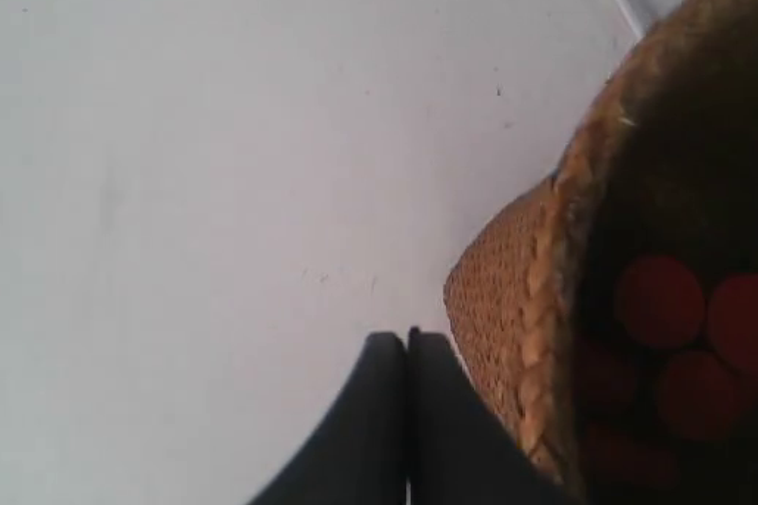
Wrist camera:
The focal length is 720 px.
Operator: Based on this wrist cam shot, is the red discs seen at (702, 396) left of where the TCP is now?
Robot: No
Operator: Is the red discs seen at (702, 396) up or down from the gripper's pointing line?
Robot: Down
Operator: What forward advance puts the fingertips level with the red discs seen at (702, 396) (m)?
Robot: 0.209 m
